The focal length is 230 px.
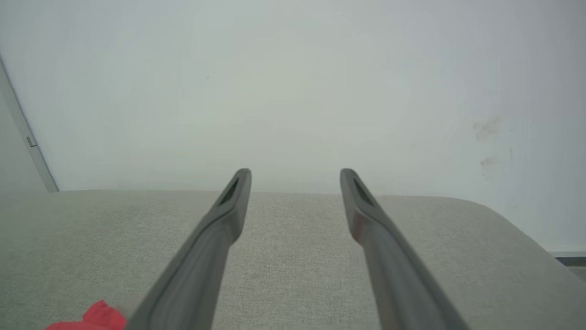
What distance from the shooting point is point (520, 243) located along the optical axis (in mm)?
331

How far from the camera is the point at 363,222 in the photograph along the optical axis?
8.1 centimetres

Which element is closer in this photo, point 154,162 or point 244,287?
point 244,287

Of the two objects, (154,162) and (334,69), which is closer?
(334,69)

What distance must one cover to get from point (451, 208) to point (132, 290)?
52.7cm

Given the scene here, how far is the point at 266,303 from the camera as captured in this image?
0.797ft

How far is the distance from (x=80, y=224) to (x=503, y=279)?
2.182ft

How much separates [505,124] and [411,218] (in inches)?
15.86

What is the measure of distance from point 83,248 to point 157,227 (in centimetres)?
10.5

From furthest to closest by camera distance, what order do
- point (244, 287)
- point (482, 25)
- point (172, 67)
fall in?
point (172, 67) > point (482, 25) > point (244, 287)

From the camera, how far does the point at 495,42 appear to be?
0.481 m

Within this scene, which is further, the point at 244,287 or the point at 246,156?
the point at 246,156

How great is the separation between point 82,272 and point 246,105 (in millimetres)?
464

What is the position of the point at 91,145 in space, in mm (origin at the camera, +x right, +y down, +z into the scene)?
(-653, -56, 715)

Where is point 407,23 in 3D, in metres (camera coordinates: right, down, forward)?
(0.260, -0.312, 0.493)

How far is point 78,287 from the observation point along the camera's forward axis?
266 mm

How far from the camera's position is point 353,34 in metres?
0.514

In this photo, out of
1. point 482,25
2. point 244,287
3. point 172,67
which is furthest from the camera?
point 172,67

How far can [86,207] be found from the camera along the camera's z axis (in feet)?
1.528

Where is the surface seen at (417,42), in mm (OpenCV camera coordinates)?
(288, -272, 503)

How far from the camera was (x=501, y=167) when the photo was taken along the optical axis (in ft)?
1.874

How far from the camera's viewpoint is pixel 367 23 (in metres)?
0.502

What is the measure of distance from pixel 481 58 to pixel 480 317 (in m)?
0.539
